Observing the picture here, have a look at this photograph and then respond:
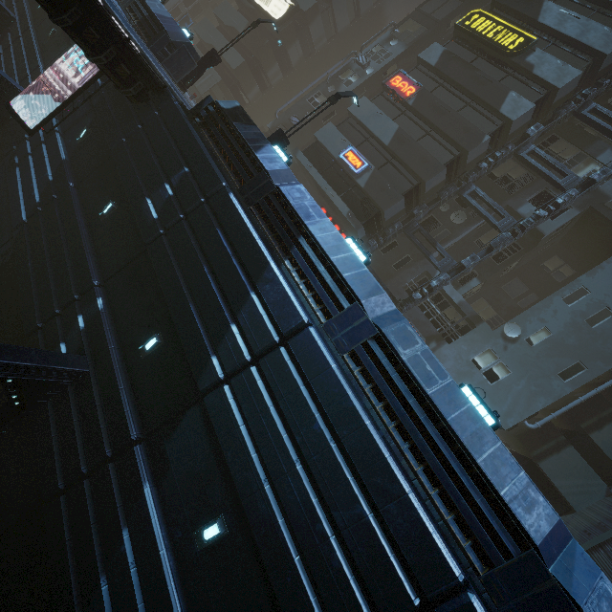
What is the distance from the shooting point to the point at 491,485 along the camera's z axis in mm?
6242

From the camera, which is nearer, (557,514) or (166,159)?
(557,514)

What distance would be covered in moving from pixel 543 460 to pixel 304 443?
55.1ft

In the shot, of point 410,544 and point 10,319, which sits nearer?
point 410,544

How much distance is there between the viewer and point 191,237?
10.3m

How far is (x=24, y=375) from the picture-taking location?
866 cm

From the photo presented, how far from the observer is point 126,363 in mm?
9844

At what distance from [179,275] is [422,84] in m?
22.1

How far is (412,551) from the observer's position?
5.91 m

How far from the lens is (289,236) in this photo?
32.2 feet

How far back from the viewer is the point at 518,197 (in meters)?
19.6

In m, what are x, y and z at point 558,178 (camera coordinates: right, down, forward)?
(14.37, -7.26, 17.39)

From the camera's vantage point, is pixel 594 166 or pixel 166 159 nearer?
pixel 166 159

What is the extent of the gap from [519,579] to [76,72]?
26.6 meters

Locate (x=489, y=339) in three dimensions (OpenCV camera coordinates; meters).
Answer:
(10.63, 1.97, 17.77)

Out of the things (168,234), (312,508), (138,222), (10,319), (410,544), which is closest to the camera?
(410,544)

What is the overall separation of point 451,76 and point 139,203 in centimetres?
2146

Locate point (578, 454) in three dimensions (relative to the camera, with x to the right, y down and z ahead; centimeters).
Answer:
(1439, 787, 1619)

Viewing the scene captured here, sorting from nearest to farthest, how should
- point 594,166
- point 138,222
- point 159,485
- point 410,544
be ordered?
point 410,544 < point 159,485 < point 138,222 < point 594,166

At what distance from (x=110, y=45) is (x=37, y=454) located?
14.8 meters

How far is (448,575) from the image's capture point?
222 inches

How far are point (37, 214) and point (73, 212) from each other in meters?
2.39

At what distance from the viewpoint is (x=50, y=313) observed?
11477mm
